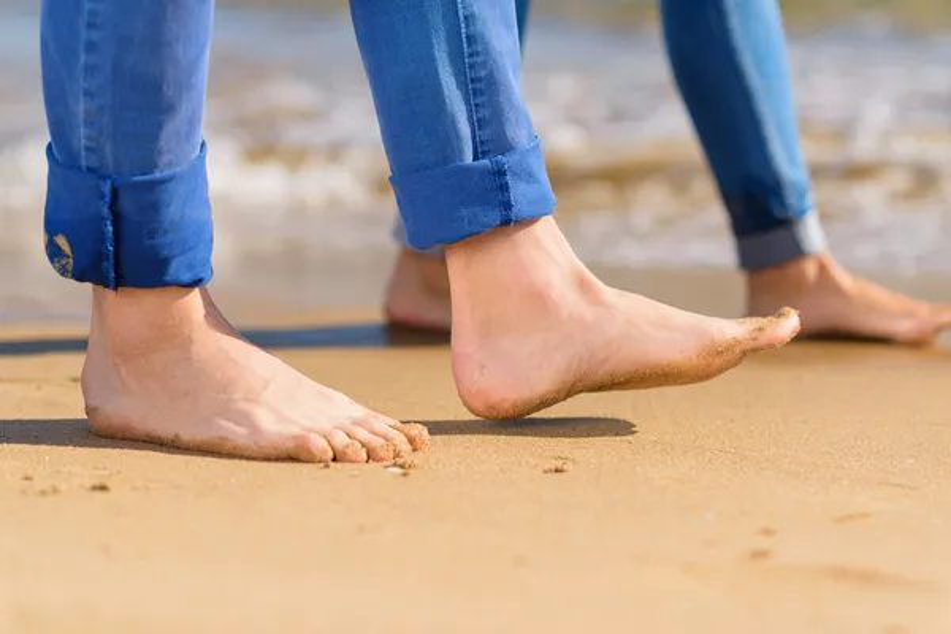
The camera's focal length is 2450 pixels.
Q1. Estimate the extra distance from the camera to pixel (642, 322) compared with pixel (595, 539). In feet, please.
A1. 1.0 feet.

Q2. Looking at this photo, what's the depth of the rolled jeans cuff at (130, 225)? In feet, please.
A2. 5.4 feet.

Q3. Measure the rolled jeans cuff at (130, 225) to pixel (393, 99), straight line. In feet, please.
A3. 0.7 feet.

Q4. Give the depth of pixel (474, 162) relative to the camera. In feet, please.
A4. 5.6 feet.

